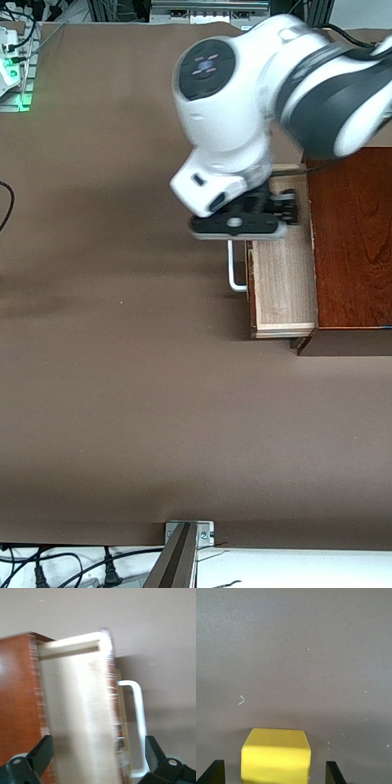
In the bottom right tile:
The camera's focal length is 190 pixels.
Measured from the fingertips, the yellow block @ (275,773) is 1.1in away.
